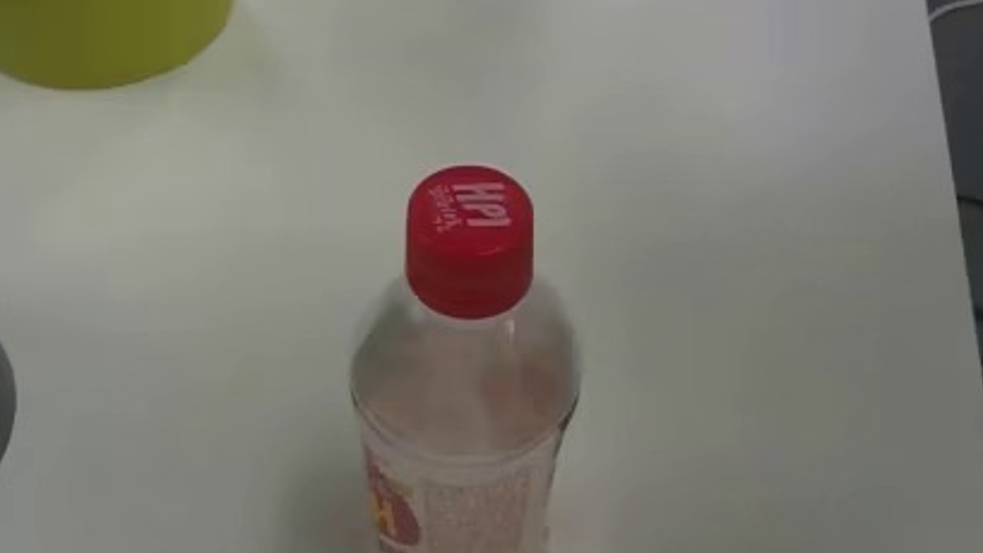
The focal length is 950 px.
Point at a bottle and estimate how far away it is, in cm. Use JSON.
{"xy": [462, 426], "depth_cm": 25.6}
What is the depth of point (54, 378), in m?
0.433
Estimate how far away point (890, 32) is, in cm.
60.4
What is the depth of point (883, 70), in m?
0.582
